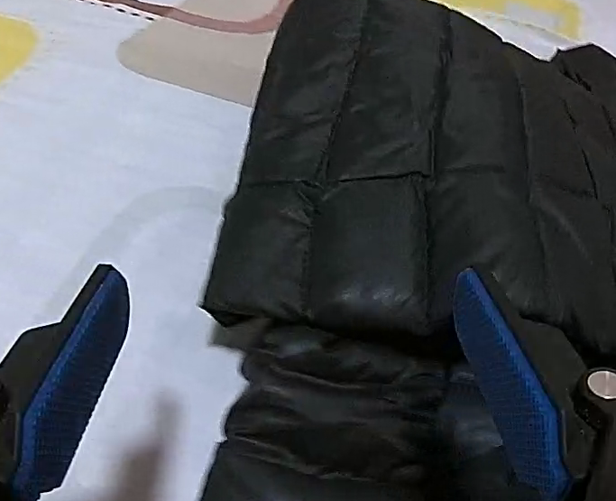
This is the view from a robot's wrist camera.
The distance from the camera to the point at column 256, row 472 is 14.5 cm.
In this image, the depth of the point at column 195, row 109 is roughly 28.7 cm.
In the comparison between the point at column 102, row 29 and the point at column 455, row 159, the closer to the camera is the point at column 455, row 159.
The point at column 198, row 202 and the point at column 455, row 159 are 11.1 cm apart.
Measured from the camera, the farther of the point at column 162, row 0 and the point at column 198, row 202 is the point at column 162, row 0.
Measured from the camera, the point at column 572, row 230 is 19.3 cm away.
